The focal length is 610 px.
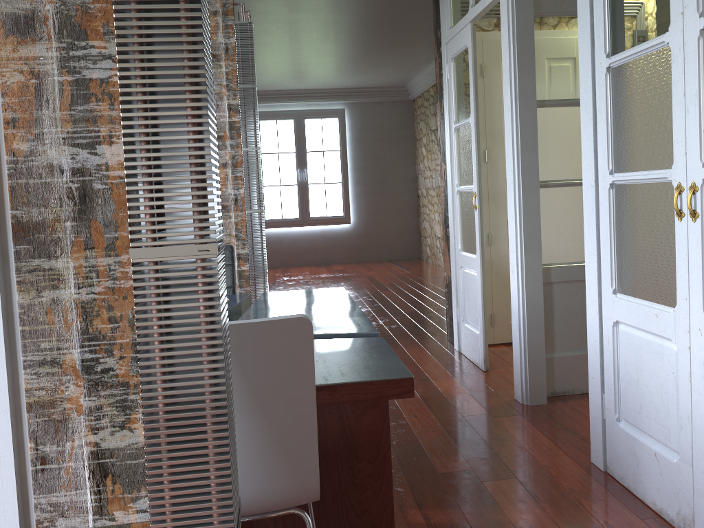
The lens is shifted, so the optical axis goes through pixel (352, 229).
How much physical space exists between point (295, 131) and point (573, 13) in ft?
24.3

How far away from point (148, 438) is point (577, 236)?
2937 mm

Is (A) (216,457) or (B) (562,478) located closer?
(A) (216,457)

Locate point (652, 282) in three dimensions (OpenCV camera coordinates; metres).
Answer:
(1.03, 0.18, 2.09)

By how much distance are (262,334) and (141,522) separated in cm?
43

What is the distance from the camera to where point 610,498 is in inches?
87.6

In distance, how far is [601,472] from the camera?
95.7 inches

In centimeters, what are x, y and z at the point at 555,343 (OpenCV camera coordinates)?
(112, 62, 334)

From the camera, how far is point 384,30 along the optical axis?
6859 mm

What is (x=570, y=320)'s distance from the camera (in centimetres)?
335

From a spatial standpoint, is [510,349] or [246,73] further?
[510,349]

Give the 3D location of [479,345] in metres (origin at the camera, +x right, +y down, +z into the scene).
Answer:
(0.82, 0.74, 3.92)

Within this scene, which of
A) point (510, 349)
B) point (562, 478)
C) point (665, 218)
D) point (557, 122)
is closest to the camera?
point (665, 218)

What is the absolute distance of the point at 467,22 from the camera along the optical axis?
12.3 feet

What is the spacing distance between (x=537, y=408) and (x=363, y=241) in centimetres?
758

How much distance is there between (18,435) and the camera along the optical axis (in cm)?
84

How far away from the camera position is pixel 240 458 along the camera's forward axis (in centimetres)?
127

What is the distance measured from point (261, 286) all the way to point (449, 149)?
63.8 inches

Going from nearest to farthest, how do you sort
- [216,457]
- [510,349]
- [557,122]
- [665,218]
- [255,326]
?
[216,457] < [255,326] < [665,218] < [557,122] < [510,349]

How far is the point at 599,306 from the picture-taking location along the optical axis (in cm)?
240

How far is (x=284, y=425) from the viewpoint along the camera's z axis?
4.15 feet

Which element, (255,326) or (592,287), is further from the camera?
(592,287)

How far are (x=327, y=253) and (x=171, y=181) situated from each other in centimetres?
976
